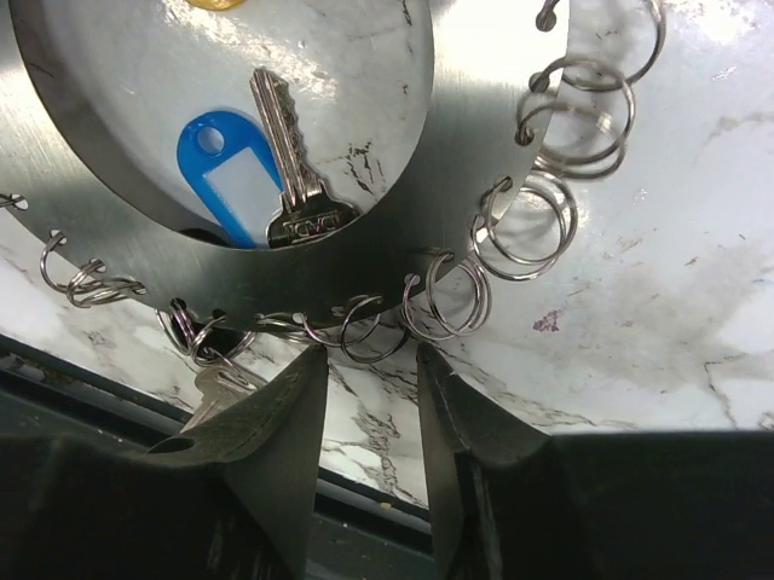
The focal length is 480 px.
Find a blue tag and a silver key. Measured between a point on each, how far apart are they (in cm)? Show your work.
Blue tag: at (226, 163), depth ≈ 11.7 cm
Silver key: at (310, 216), depth ≈ 12.2 cm
Offset in the image plane ≈ 2.4 cm
Depth offset = 12.2 - 11.7 = 0.5 cm
Distance = sqrt(offset in the image plane^2 + depth offset^2) = sqrt(2.4^2 + 0.5^2) = 2.5 cm
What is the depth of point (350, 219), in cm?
12.4
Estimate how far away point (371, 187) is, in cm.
12.1
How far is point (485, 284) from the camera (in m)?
0.134
